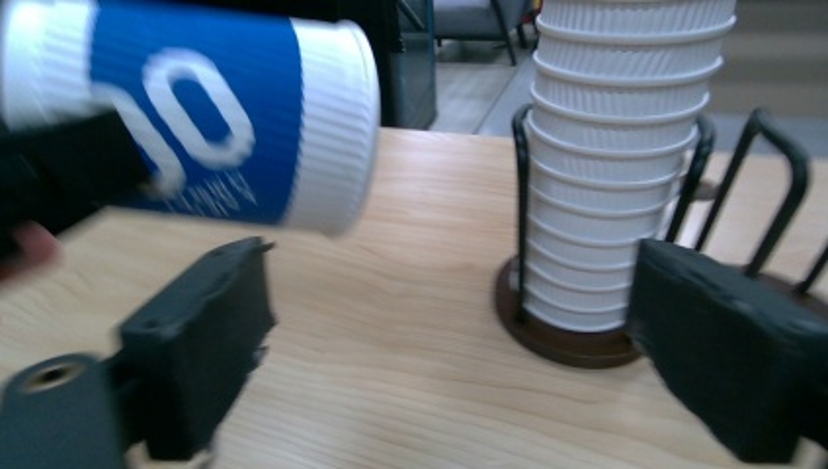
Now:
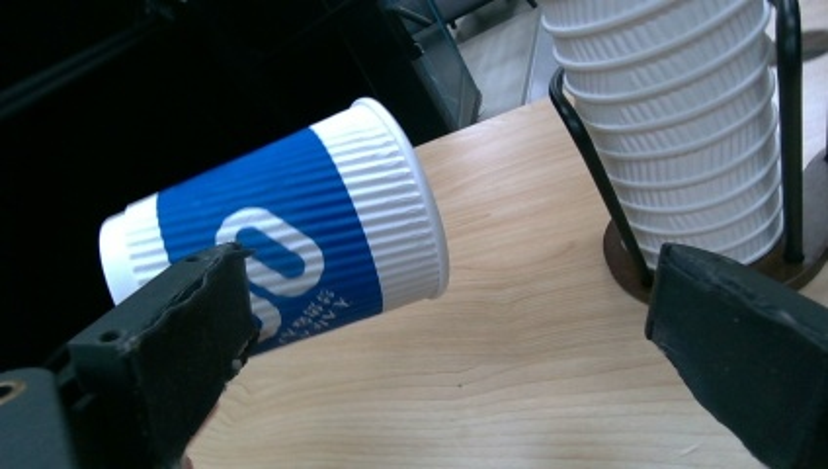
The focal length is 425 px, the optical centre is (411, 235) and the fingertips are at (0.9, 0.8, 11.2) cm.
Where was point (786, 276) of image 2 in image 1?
[616, 351]
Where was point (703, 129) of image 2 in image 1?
[616, 203]
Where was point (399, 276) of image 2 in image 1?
[315, 196]
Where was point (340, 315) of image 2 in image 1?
[244, 211]
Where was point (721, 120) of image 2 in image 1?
[631, 201]
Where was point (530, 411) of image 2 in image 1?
[376, 393]
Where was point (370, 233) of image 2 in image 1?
[307, 142]
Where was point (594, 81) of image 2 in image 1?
[554, 124]
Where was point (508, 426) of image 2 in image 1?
[351, 401]
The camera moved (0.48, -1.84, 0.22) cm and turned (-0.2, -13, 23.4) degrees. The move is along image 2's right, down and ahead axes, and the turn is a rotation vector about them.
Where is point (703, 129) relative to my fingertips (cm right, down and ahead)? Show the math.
Match in image 1: (616, 203)
Lens distortion: small
Corrected for the turn = (616, 203) rotated by (0.2, 13, -23.4) degrees = (713, 85)
Parallax in y = 85 − 129 = -44 px
Pixels from centre = 85 − 235 = -150 px
Depth = (focal length × move down − pixels from centre × move ahead) / parallax = (425 × (-1.84) − (-150) × 0.22) / (-44) = (-782 − (-33)) / (-44) = -749 / (-44) = 17.0 cm
Right of the camera = (x − centre x) × depth / focal length = (703 − 411) × 17.0 / 425 = 11.7 cm
Down from the camera = (y − centre y) × depth / focal length = (129 − 235) × 17.0 / 425 = -4.2 cm
Offset = (right, down, depth) − fingertips = (11.7, -4.2, 17.0) − (0.9, 0.8, 11.2) = (10.8, -5.0, 5.8) cm
Between the fingers? no
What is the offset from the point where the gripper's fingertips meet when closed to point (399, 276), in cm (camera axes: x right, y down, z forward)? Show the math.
Match in image 1: (315, 196)
Lens distortion: small
Corrected for the turn = (315, 196) rotated by (0.2, 13, -23.4) degrees = (403, 217)
Parallax in y = 217 − 276 = -59 px
Pixels from centre = 217 − 235 = -18 px
Depth = (focal length × move down − pixels from centre × move ahead) / parallax = (425 × (-1.84) − (-18) × 0.22) / (-59) = (-782 − (-3.96)) / (-59) = -778.04 / (-59) = 13.2 cm
Right of the camera = (x − centre x) × depth / focal length = (399 − 411) × 13.2 / 425 = -0.4 cm
Down from the camera = (y − centre y) × depth / focal length = (276 − 235) × 13.2 / 425 = 1.3 cm
Offset = (right, down, depth) − fingertips = (-0.4, 1.3, 13.2) − (0.9, 0.8, 11.2) = (-1.3, 0.5, 2.0) cm
Between the fingers? no
